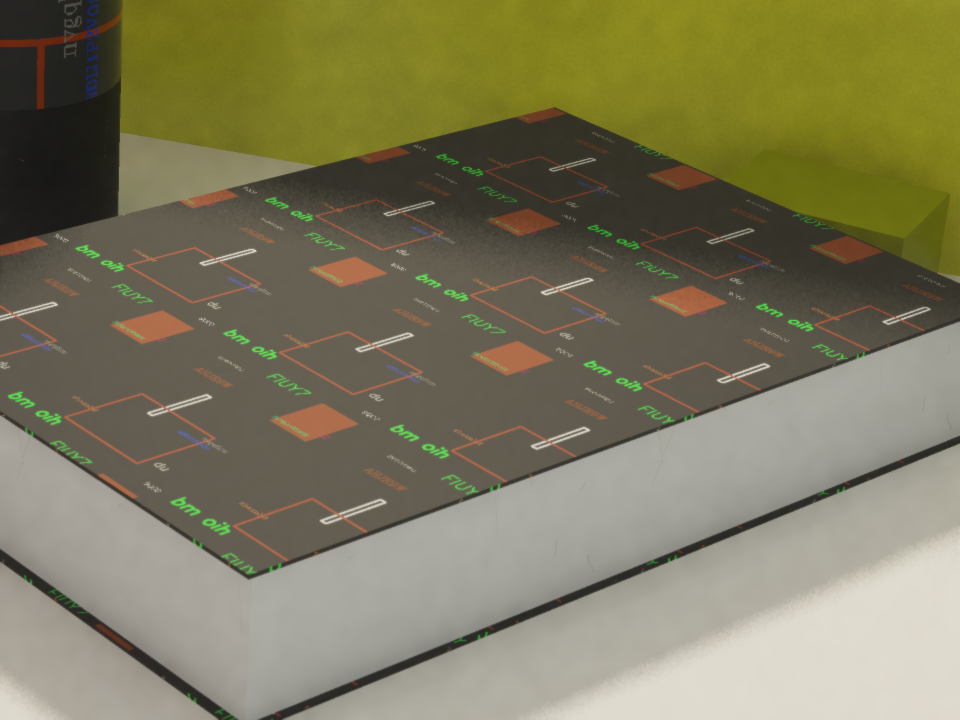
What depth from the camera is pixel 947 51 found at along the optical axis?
0.710 meters

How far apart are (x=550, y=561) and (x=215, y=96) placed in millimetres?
258

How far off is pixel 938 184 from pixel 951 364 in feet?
0.348

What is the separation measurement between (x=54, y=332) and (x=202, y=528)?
0.089m

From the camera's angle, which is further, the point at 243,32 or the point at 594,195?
the point at 243,32

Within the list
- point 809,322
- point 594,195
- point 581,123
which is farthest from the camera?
point 581,123

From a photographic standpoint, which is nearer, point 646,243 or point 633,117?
point 646,243

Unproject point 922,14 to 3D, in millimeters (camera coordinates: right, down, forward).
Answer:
(112, -88, 708)

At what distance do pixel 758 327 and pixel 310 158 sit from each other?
199 millimetres

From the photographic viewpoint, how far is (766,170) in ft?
2.339

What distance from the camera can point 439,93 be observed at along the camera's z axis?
75.3 centimetres

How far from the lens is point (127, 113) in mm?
780

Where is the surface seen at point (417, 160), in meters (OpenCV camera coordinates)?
(-0.015, -0.049, 0.686)

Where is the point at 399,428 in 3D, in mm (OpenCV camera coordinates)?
(-16, 14, 553)

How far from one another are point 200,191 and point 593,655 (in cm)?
24.7

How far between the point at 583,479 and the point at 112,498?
3.70 inches

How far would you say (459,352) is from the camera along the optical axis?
0.587 m

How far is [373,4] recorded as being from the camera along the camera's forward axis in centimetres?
74.7

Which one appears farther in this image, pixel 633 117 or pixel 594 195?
pixel 633 117

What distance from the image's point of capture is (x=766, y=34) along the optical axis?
721 mm

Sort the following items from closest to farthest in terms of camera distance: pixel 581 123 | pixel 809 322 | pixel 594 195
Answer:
pixel 809 322 → pixel 594 195 → pixel 581 123

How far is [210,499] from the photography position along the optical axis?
52.0 cm

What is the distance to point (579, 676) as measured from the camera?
538 millimetres
